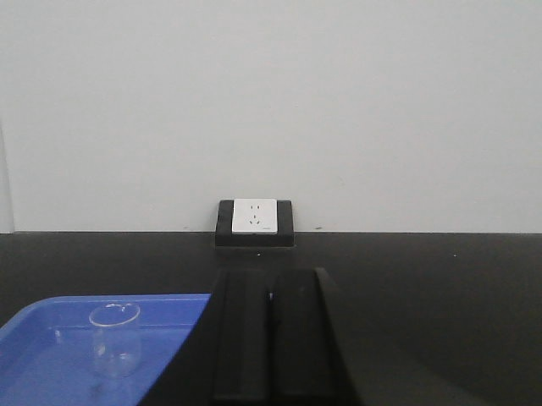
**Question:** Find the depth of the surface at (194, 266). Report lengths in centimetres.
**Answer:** About 70.6 centimetres.

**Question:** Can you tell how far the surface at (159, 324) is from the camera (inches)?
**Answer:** About 20.5 inches.

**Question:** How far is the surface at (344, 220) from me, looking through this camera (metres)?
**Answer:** About 0.885 metres.

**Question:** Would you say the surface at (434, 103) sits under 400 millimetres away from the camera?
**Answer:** No.

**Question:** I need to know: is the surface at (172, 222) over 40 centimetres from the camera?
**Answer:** Yes.

